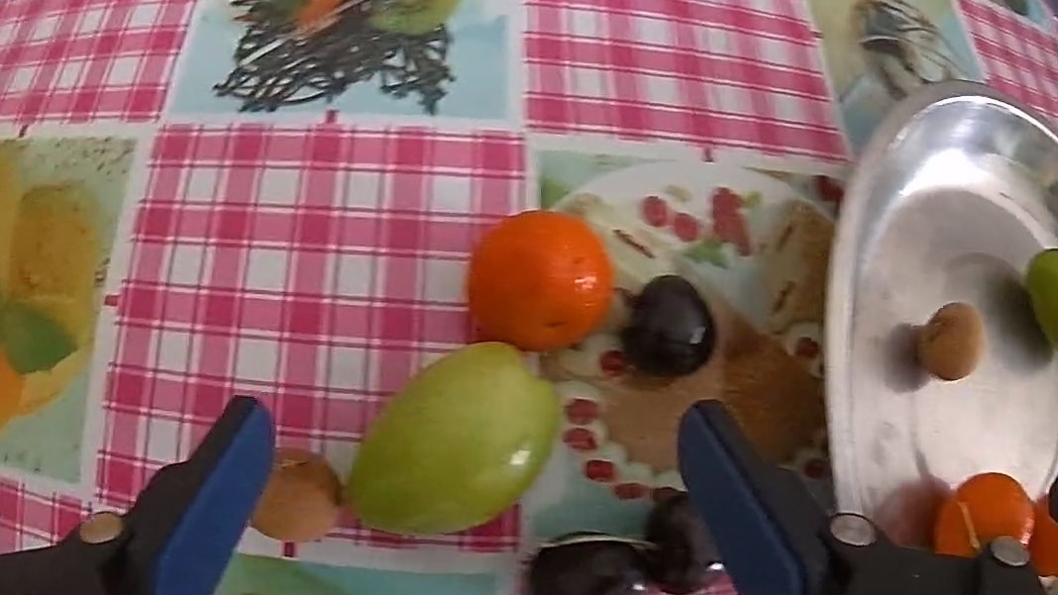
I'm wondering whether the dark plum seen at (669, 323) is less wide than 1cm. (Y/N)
N
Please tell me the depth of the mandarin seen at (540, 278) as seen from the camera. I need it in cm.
14.1cm
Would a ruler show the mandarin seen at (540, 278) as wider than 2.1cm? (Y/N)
Y
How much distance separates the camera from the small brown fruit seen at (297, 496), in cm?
12.9cm
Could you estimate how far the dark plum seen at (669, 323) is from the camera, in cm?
15.2cm
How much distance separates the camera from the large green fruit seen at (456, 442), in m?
0.125m
